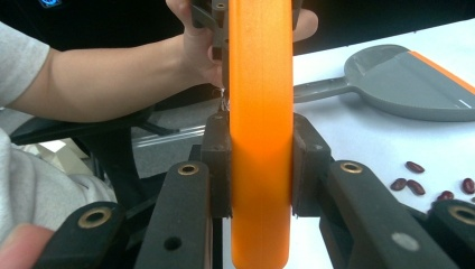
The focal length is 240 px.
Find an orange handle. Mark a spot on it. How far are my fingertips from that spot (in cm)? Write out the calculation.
Where the fingertips would meet: pixel (256, 148), depth: about 11.2 cm
Orange handle: pixel (260, 84), depth: about 8.4 cm
Ahead = object depth - fingertip depth = 8.4 - 11.2 = -2.8 cm
Right of the fingertips: about -0.1 cm
Down from the fingertips: about -2.4 cm
Straight-line distance = sqrt(ahead^2 + right^2 + down^2) = sqrt((-2.8)^2 + (-0.1)^2 + (-2.4)^2) = 3.7 cm
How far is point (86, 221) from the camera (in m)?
0.059
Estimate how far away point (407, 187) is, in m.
0.236
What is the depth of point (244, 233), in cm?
8.8
